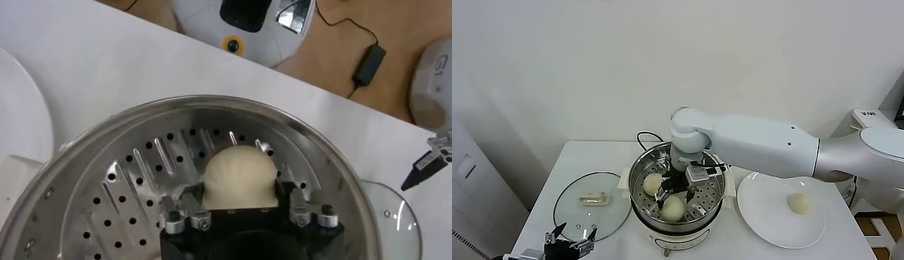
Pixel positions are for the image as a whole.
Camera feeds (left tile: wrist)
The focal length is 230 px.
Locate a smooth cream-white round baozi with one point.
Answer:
[239, 176]

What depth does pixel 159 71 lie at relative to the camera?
36.6 cm

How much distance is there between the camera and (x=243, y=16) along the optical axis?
2.821 feet

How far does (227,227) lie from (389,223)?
16.92 inches

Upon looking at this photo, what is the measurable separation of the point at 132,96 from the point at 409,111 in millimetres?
1490

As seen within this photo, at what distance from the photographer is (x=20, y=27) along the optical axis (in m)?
0.33

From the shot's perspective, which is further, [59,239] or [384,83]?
[384,83]

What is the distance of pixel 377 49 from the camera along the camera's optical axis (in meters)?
1.17

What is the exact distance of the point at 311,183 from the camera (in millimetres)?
256

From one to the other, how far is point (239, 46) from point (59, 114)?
2.288ft

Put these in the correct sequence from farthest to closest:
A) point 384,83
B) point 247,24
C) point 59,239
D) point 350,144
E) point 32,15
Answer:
point 384,83 → point 247,24 → point 350,144 → point 32,15 → point 59,239

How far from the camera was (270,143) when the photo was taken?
0.25 meters

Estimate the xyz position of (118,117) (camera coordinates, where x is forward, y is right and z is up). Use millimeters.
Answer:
(156, -74, 12)

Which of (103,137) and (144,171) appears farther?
(144,171)

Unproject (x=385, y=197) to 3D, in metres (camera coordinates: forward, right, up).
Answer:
(0.431, 0.295, -0.116)

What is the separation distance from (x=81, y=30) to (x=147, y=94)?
0.13 meters

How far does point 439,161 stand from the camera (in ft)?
0.87

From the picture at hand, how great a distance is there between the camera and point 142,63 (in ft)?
1.18
